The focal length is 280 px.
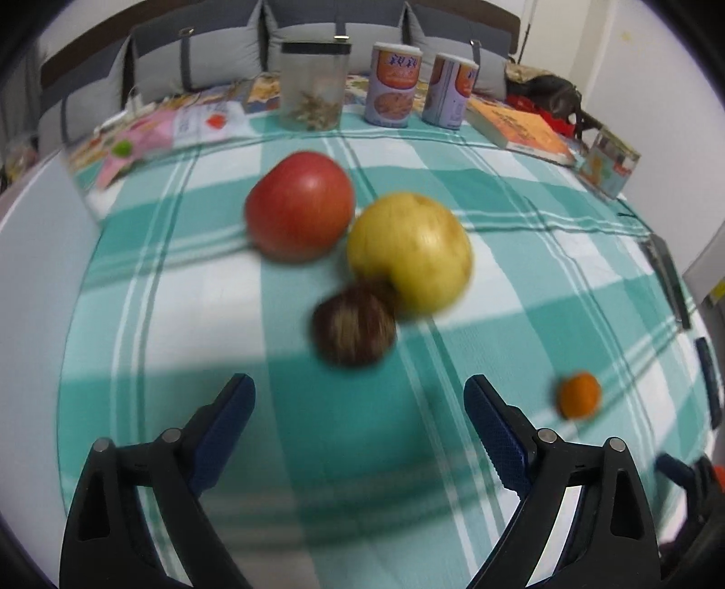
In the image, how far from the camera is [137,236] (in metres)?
0.179

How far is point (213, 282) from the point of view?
16.1 cm

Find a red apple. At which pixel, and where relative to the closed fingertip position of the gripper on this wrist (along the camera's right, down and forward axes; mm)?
[299, 206], offset (-30, -82, 5)

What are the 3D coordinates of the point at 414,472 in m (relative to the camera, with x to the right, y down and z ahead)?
(0.026, 0.082, 0.113)

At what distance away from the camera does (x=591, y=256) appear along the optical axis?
0.738 ft

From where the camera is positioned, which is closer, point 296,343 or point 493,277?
point 296,343

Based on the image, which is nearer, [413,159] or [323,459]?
[323,459]

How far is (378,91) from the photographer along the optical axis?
0.283 metres

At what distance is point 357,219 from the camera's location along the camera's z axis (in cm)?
13.8

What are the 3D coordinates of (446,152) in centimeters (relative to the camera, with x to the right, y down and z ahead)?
(10.6, -17.9, 29.6)

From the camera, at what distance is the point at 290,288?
0.164 m

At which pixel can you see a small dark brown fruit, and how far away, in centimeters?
[354, 329], 12.8 centimeters

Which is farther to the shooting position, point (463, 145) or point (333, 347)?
point (463, 145)

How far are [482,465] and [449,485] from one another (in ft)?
0.069

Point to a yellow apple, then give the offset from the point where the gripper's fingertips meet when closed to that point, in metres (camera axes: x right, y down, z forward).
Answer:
[410, 252], offset (0.022, -0.055, -0.012)

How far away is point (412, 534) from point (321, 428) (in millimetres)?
70

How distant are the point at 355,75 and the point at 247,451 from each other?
120.0 centimetres

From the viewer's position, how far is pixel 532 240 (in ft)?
0.722

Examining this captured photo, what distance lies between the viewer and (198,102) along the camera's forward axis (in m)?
0.602

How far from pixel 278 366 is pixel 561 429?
6.82 inches
